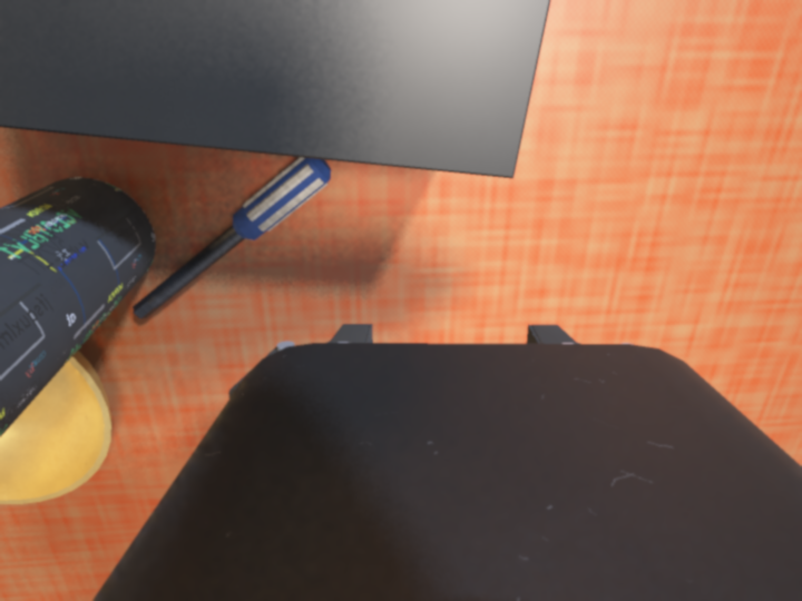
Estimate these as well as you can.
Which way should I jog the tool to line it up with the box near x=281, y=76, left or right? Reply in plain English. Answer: In this image, the box near x=281, y=76 sits on the gripper's left.
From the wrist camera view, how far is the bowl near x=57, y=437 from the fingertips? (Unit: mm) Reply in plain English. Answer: The gap from the gripper tips to the bowl near x=57, y=437 is around 235 millimeters.
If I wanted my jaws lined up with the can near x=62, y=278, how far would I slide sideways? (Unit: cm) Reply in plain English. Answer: The left/right gap between the gripper fingers and the can near x=62, y=278 measures 12 centimeters left.
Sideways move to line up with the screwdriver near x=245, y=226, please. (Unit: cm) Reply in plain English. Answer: The left/right displacement of the screwdriver near x=245, y=226 relative to the tool tip is 8 centimeters left.
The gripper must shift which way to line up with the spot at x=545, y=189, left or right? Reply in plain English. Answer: From the hand's current position, the spot at x=545, y=189 is to the right.
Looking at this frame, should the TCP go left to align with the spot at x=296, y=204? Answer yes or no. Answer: yes
